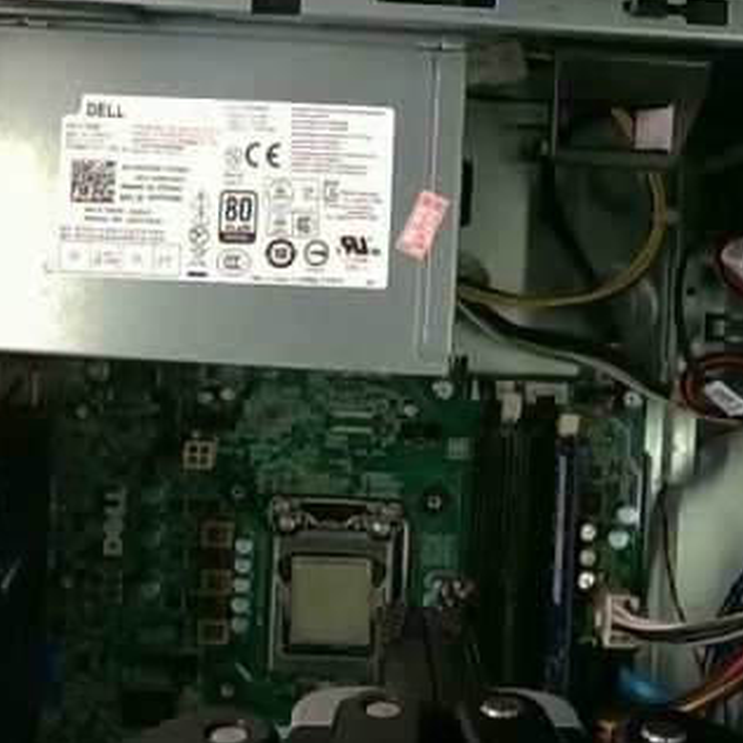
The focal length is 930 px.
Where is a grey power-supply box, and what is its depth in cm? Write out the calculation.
Location: (186, 191)
Endpoints: (165, 358), (182, 25)
Size in pixels = sqrt((182 - 165)**2 + (358 - 25)**2) = 333 px
True size ~ 7.8 cm
Depth = focal length * true size / size in pixels = 930 * 7.8 / 333 = 21.8 cm
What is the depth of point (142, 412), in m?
0.355
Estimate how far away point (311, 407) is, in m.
0.356
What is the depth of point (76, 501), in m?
0.353
